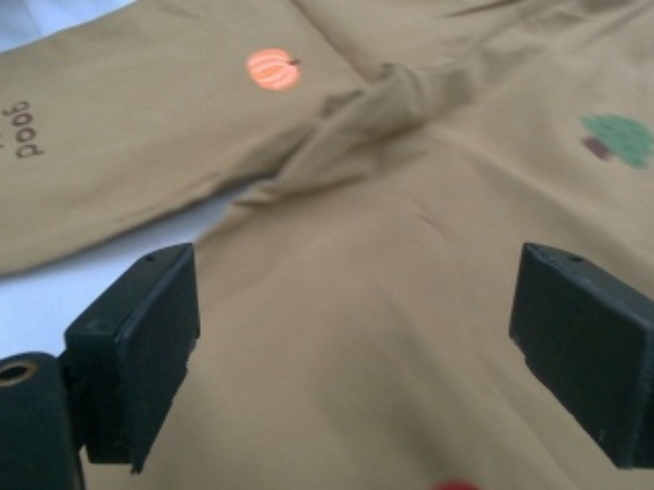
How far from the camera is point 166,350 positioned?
80 millimetres

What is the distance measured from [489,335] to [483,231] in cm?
4.1

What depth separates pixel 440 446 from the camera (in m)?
0.126

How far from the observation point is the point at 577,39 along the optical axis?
0.226m

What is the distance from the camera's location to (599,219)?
167mm

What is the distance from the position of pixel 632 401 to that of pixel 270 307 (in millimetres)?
104

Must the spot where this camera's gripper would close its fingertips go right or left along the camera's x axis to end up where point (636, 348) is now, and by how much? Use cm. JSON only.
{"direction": "right", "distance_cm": 4.1}

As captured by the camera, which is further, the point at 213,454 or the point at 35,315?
the point at 35,315

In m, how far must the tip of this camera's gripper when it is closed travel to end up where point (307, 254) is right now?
0.047

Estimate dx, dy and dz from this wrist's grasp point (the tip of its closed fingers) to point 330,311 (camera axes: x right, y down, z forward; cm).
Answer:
(-0.5, 1.5, 3.3)

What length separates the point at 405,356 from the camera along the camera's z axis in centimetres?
13.8

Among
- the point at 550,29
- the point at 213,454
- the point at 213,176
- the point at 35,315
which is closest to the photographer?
the point at 213,454

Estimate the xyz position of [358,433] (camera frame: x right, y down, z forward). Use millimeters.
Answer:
(9, 55, 129)

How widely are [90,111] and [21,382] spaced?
188 mm

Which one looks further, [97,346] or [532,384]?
[532,384]

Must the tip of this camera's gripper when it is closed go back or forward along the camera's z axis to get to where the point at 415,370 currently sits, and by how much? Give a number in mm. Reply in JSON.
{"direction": "forward", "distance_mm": 23}

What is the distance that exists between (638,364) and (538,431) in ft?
0.233

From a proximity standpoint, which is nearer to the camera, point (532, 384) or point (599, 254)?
point (532, 384)

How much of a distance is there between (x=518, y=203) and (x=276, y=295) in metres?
0.099

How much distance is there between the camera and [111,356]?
0.063m

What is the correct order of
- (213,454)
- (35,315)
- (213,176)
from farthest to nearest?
(213,176), (35,315), (213,454)

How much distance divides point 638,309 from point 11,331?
0.181 m

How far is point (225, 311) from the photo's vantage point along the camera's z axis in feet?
0.497

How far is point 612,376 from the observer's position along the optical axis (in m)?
0.072

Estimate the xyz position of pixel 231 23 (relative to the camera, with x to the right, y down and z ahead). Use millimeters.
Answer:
(-53, -123, 243)

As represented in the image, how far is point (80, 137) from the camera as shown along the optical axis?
20.2cm

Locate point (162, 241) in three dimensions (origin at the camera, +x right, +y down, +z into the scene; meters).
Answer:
(-0.064, -0.001, 0.171)
